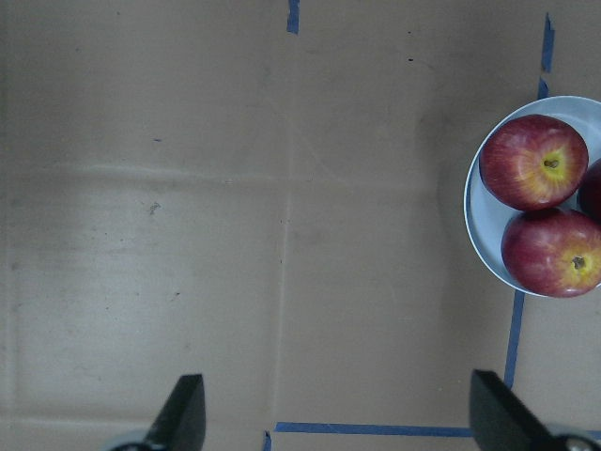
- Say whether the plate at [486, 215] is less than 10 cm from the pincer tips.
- no
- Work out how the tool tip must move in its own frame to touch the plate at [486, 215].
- right 15.8 cm, up 4.2 cm, forward 25.4 cm
